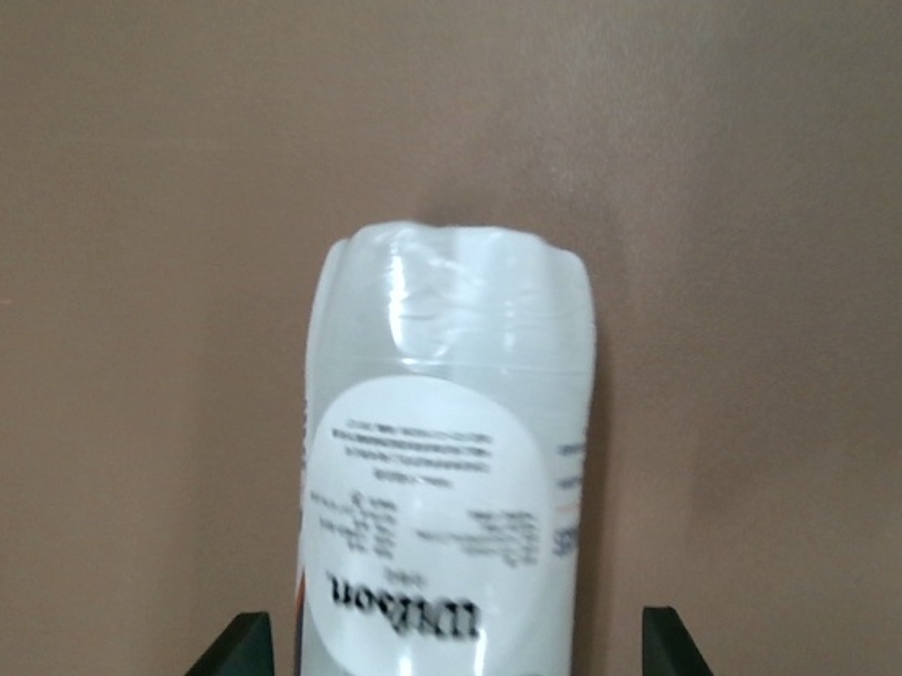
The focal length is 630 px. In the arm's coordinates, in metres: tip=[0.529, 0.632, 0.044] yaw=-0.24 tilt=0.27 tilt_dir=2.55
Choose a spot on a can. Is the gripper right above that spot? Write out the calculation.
Can: pixel (446, 487)
Spot straight below the gripper: (457, 619)
Error right in the image ~ 0.008 m
Error up in the image ~ 0.041 m
Image right, in the arm's axes = (cos(yaw), sin(yaw)) = (cos(-0.24), sin(-0.24)) = (0.971, -0.238)
Image up, in the arm's axes = (-sin(yaw), cos(yaw)) = (0.238, 0.971)
Move = error right * image right + error up * image up = 0.008 * (0.971, -0.238) + 0.041 * (0.238, 0.971) = (0.018, 0.038) m
Target = tip + move = (0.529, 0.632) + (0.018, 0.038) = (0.547, 0.670) m
Length of the move = sqrt(0.018**2 + 0.038**2) = 0.042 m
Lined up (within 0.02 m)? 0.042 >= 0.02, so no
